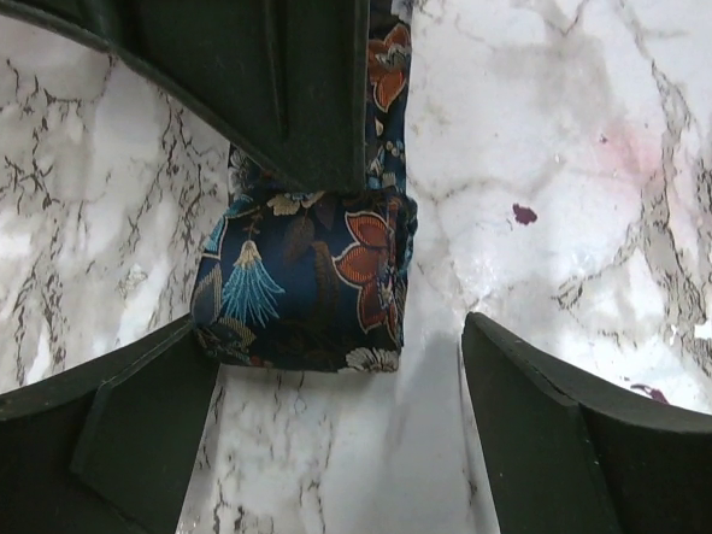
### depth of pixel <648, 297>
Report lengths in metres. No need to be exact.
0.17 metres

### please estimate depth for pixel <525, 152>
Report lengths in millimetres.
183 millimetres

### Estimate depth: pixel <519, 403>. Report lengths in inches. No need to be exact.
4 inches

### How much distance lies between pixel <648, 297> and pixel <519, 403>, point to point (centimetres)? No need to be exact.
11 centimetres

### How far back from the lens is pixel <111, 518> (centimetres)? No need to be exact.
9 centimetres

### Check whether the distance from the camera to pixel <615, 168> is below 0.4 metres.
yes

